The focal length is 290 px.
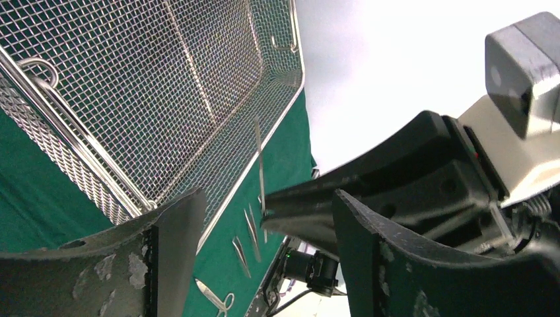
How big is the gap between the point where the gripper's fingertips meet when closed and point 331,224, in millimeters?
52

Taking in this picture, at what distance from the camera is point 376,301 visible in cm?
7.7

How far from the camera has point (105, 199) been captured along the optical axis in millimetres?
229

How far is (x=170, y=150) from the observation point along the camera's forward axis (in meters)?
0.31

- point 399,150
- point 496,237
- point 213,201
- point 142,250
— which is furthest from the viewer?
point 213,201

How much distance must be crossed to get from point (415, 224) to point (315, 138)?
63.5 cm

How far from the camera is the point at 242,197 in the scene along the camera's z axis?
456 mm

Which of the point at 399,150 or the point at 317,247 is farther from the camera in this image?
the point at 317,247

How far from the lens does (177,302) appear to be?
4.21 inches

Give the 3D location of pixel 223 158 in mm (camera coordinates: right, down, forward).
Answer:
(-65, -2, 336)

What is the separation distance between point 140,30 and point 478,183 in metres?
0.29

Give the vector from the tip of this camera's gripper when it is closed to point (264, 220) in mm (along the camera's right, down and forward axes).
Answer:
(-4, 22, 38)

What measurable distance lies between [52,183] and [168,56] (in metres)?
0.16

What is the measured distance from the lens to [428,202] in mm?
147

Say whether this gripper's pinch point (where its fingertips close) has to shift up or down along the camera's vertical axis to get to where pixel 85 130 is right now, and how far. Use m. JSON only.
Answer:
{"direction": "up", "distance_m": 0.034}

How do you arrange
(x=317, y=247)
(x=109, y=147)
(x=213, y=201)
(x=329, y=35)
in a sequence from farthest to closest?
1. (x=329, y=35)
2. (x=213, y=201)
3. (x=109, y=147)
4. (x=317, y=247)

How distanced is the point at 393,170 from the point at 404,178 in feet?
0.03

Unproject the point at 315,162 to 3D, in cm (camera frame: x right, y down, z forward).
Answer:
(10.5, 0.5, 82.7)

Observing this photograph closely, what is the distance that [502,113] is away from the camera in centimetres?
14.7

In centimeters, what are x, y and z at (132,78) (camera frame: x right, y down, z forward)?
(-13.2, -7.4, 25.4)

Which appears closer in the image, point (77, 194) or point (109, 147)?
point (77, 194)

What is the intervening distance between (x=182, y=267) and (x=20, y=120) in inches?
6.35

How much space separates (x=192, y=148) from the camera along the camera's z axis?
1.103ft

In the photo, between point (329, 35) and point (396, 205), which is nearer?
point (396, 205)

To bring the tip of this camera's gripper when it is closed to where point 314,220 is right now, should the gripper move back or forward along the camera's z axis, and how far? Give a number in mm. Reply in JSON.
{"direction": "forward", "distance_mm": 28}

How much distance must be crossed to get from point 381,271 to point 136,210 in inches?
6.88

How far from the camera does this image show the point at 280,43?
1.492 ft
